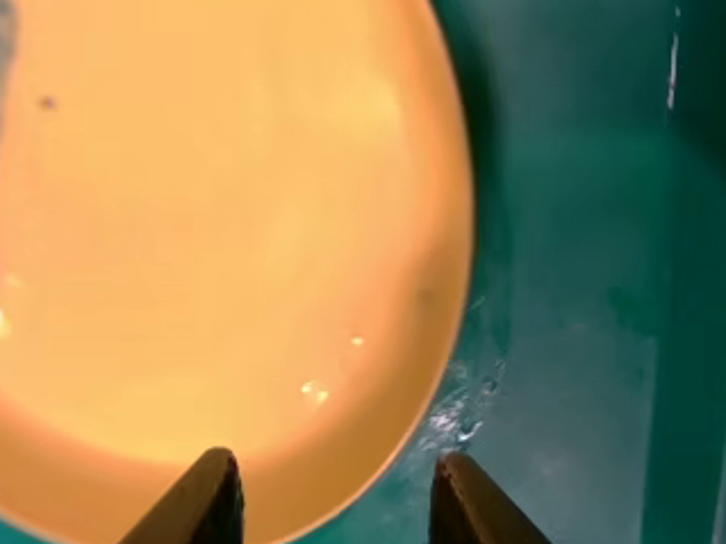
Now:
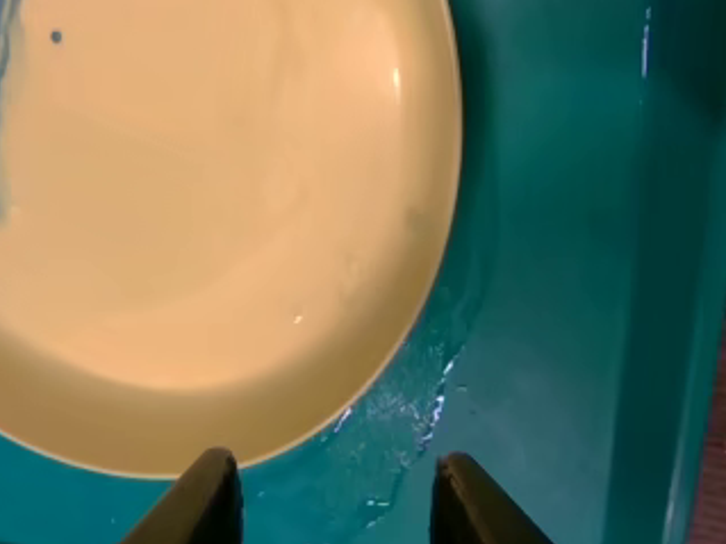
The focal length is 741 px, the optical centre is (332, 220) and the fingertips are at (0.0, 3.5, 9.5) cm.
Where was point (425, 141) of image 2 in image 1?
[433, 213]
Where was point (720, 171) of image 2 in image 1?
out of view
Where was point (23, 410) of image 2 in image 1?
[22, 486]
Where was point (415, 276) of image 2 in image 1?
[427, 353]
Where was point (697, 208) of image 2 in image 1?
out of view
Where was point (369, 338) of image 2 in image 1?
[381, 413]
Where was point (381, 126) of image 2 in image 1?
[387, 195]
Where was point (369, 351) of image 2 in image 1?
[381, 431]
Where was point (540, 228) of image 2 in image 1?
[559, 301]
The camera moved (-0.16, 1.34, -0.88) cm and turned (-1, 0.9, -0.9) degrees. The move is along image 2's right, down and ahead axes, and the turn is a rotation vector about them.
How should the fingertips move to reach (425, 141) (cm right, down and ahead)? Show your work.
Match in image 1: (433, 213)
Lens distortion: small
Corrected for the turn = (433, 213) rotated by (1, -0.9, 0.9) degrees = (421, 202)
Parallax in y = 202 - 141 = 61 px
Pixels from centre = 202 - 220 = -18 px
Depth = (focal length * move down - pixels from centre * move ahead) / parallax = (741 * 1.34 - (-18) * (-0.88)) / 61 = (992.94 - 15.84) / 61 = 977.1 / 61 = 16.0 cm
Right of the camera = (x - centre x) * depth / focal length = (425 - 332) * 16.0 / 741 = 2.0 cm
Down from the camera = (y - centre y) * depth / focal length = (141 - 220) * 16.0 / 741 = -1.7 cm
Offset = (right, down, depth) - fingertips = (2.0, -1.7, 16.0) - (0.0, 3.5, 9.5) = (2.0, -5.2, 6.5) cm
Would closing now pinch that exact spot? no
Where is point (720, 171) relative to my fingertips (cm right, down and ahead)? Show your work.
Match in image 1: out of view, so can't triangulate
Depth by eye: about 13.8 cm
Right of the camera = (x - centre x) * depth / focal length = (720 - 332) * 13.8 / 741 = 7.2 cm
Down from the camera = (y - centre y) * depth / focal length = (171 - 220) * 13.8 / 741 = -0.9 cm
Offset = (right, down, depth) - fingertips = (7.2, -0.9, 13.8) - (0.0, 3.5, 9.5) = (7.2, -4.4, 4.3) cm
Would closing now pinch that exact spot? no
